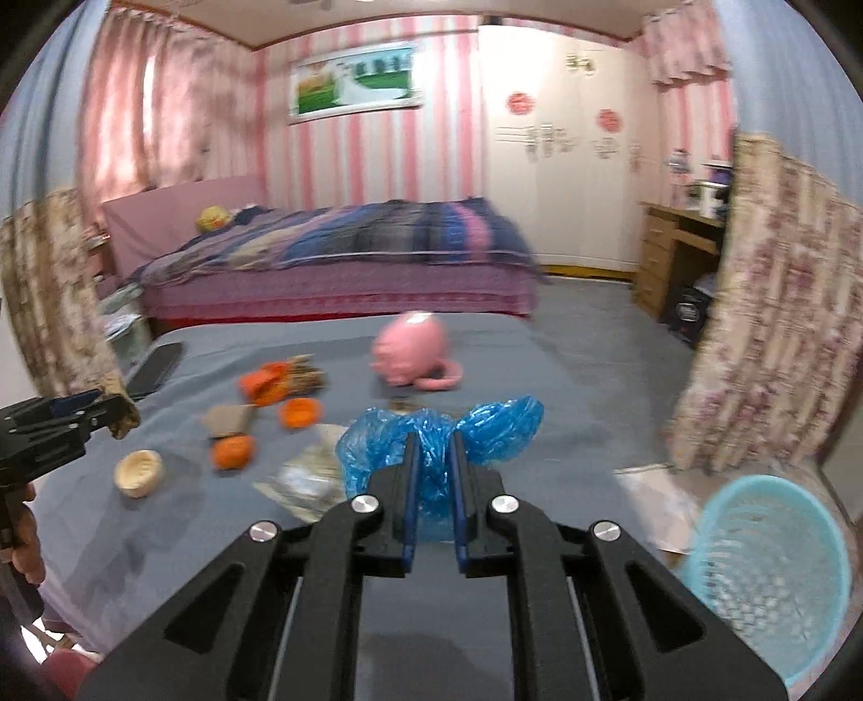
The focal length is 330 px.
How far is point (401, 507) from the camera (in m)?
0.08
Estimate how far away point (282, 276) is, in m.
1.26
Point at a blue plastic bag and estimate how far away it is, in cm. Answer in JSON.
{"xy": [495, 432], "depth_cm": 13.1}
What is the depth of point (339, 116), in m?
2.50
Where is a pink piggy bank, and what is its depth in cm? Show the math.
Position in the image: (409, 351)
Opposite edges: (416, 311), (416, 387)
Span in the image = 387 - 311 = 76 px
True span ≈ 8.9 cm
Distance from the camera = focal length · true span / span in the image = 330 · 8.9 / 76 = 38.6 cm
